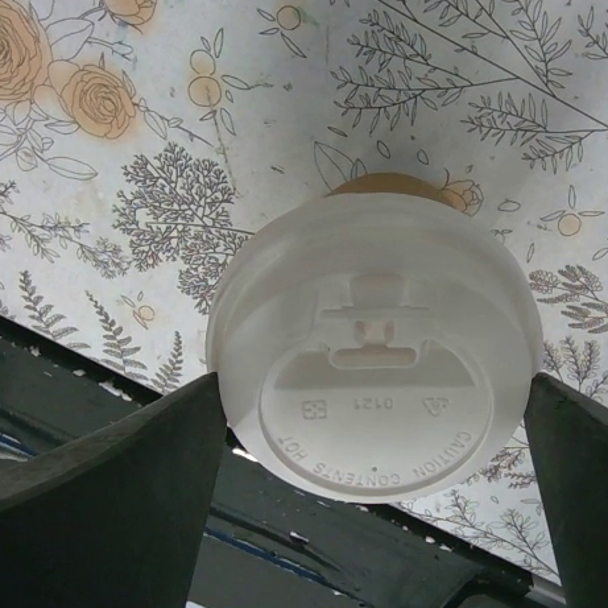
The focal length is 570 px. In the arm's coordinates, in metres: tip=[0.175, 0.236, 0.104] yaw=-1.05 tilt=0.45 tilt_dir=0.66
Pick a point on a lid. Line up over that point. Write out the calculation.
Lid: pixel (373, 346)
Where the gripper would land: (374, 386)
Offset right in the image ~ 0.001 m
Offset up in the image ~ 0.016 m
Image right, in the arm's axes = (cos(yaw), sin(yaw)) = (cos(-1.05), sin(-1.05)) = (0.498, -0.867)
Image up, in the arm's axes = (-sin(yaw), cos(yaw)) = (0.867, 0.498)
Move = offset right * image right + offset up * image up = 0.001 * (0.498, -0.867) + 0.016 * (0.867, 0.498) = (0.014, 0.007) m
Target = tip + move = (0.175, 0.236) + (0.014, 0.007) = (0.189, 0.243) m
Length of the move = sqrt(0.014**2 + 0.007**2) = 0.016 m
Lined up already (within 0.02 m)? 0.016 < 0.02, so yes
